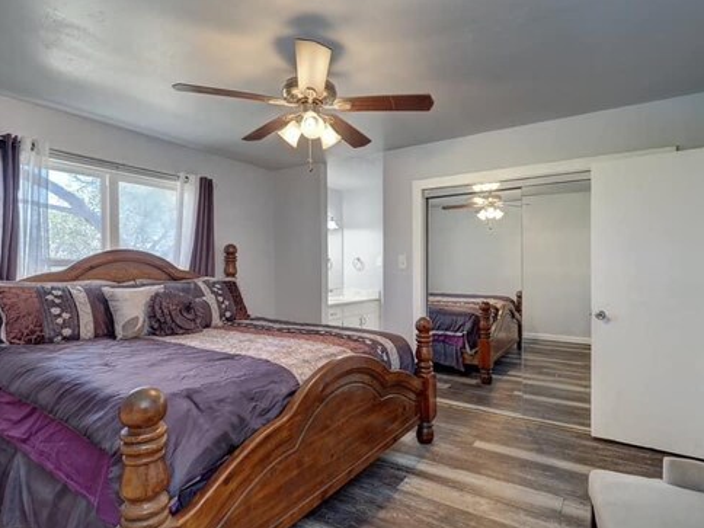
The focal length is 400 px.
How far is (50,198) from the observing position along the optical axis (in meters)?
3.09

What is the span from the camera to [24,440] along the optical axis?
1835 mm

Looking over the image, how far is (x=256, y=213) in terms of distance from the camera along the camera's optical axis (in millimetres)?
4674

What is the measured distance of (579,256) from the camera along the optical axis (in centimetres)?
375

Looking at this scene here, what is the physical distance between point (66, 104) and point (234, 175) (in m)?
1.64

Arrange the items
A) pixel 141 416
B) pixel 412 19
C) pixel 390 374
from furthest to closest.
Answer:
1. pixel 390 374
2. pixel 412 19
3. pixel 141 416

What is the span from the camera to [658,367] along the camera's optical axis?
103 inches

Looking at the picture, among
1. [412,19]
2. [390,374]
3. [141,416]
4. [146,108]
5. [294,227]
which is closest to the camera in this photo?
[141,416]

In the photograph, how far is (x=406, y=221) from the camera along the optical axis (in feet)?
13.1

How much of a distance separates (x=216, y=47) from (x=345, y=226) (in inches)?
168

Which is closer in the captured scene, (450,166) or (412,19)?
(412,19)

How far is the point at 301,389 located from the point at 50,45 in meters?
2.24

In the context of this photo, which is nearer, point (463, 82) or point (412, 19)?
point (412, 19)

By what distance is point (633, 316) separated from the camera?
2.69 m

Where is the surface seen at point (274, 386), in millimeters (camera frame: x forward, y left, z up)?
(1725, 330, -526)

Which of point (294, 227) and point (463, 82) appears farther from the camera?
point (294, 227)

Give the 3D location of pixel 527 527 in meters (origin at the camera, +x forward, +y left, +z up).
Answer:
(1.84, -0.84, -1.26)

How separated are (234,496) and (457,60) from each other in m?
2.40

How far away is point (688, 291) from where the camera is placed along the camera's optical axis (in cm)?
252

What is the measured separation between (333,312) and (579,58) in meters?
3.45

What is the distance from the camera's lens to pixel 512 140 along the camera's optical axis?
3.40m

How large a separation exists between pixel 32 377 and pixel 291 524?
52.4 inches

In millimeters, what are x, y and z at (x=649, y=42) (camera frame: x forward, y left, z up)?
(2089, -1577, 1167)
